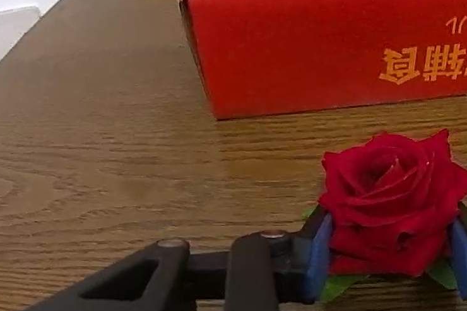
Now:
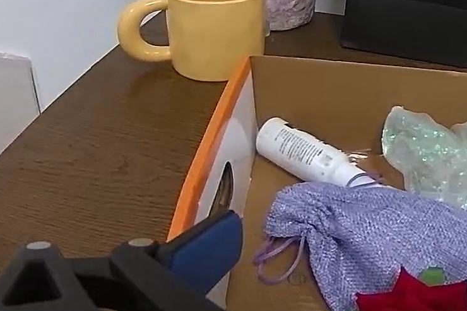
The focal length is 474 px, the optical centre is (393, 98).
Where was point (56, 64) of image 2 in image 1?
hidden
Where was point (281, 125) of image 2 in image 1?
out of view
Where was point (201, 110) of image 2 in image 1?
out of view
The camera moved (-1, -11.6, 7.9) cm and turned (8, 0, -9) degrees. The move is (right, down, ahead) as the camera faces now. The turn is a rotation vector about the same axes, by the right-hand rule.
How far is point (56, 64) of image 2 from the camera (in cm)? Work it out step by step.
In image 1: hidden, so can't triangulate
Depth by eye ≈ 67.7 cm
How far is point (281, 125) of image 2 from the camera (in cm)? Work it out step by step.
In image 1: out of view, so can't triangulate
Depth by eye ≈ 31.0 cm
